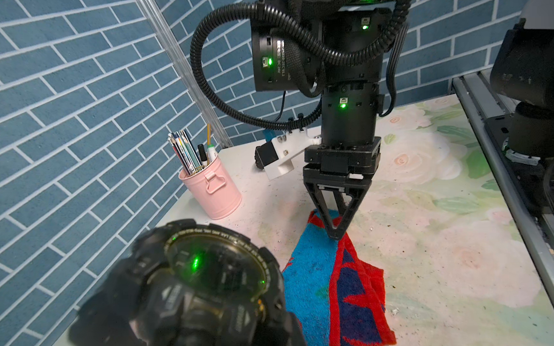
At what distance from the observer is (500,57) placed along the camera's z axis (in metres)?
0.27

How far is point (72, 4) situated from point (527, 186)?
89.8 cm

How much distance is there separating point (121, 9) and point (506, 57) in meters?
0.83

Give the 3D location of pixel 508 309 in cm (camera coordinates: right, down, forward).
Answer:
(21.2, 11.7, 18.9)

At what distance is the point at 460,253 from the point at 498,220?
6.4 centimetres

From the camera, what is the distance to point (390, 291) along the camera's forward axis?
23.5 cm

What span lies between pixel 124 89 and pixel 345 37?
63.0 centimetres

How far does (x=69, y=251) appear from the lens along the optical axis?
45.2 cm

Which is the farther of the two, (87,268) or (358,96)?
(87,268)

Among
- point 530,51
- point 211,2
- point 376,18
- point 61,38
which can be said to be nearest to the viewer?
point 376,18

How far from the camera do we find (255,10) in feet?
0.56

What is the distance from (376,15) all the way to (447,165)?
26.8 centimetres

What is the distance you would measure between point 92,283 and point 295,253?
0.51 m

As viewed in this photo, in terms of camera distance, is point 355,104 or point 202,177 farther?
point 202,177

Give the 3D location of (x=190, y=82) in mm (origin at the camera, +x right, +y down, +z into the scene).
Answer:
(-300, -286, 775)

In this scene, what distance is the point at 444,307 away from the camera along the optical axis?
207 mm

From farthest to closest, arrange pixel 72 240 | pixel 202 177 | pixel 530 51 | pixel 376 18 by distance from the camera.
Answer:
pixel 72 240, pixel 202 177, pixel 530 51, pixel 376 18

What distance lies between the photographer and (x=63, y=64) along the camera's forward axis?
498 millimetres

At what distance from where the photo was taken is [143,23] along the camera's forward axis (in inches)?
26.65

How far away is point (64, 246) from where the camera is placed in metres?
0.45

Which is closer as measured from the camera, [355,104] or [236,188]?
[355,104]

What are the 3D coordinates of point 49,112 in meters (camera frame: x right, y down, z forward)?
(-0.479, -0.118, 0.466)

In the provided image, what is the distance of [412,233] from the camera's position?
279 millimetres
